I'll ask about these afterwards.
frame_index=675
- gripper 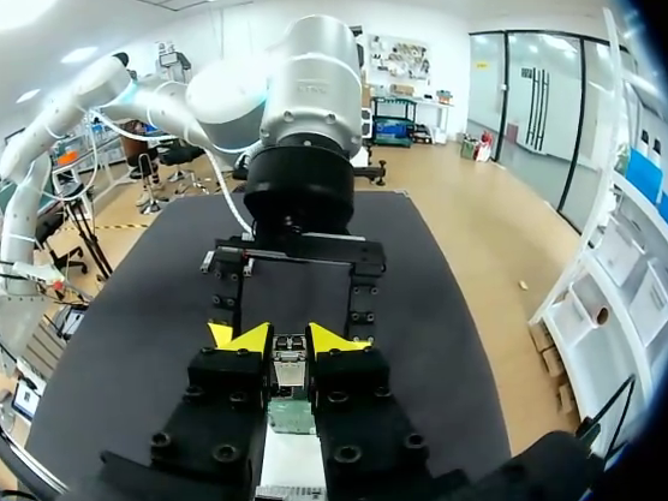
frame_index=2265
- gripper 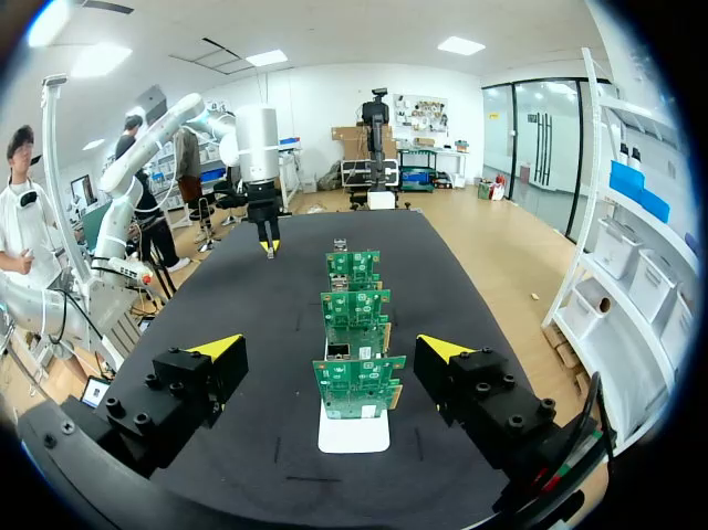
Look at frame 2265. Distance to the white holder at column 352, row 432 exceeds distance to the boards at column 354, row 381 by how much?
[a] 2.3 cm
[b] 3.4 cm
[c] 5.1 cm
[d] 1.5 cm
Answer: c
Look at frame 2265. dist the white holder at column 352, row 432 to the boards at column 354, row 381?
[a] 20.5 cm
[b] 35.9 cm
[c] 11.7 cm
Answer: c
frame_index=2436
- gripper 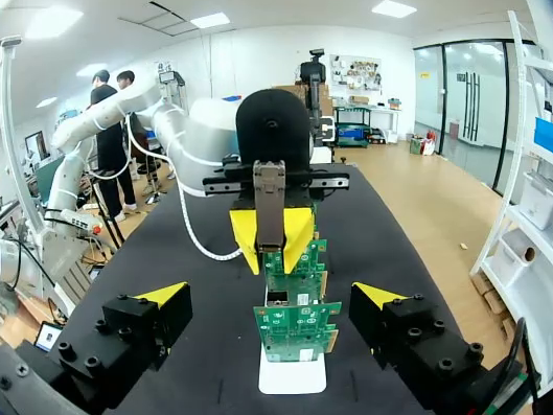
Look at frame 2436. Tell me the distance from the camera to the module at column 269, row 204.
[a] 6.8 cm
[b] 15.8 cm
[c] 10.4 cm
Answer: c
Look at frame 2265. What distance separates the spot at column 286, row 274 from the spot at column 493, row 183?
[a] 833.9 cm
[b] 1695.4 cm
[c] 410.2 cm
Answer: c
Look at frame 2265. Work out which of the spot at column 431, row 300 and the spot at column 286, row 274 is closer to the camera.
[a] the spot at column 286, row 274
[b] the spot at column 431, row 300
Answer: b
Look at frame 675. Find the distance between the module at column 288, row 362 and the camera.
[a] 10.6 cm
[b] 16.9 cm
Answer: a
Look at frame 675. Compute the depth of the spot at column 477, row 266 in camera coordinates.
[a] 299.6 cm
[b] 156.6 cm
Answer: b
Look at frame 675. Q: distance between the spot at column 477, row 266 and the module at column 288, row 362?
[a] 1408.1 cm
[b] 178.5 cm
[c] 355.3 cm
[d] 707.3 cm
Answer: b
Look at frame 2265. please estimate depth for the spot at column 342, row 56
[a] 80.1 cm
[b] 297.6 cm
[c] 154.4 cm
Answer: b
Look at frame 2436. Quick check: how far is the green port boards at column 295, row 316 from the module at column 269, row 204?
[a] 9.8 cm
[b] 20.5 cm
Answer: a
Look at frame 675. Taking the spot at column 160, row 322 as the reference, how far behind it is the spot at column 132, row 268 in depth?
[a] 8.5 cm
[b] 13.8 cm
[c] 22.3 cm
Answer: a
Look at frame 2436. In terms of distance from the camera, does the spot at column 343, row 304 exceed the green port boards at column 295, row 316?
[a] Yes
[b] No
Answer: a
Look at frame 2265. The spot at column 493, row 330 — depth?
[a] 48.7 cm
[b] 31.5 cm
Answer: b
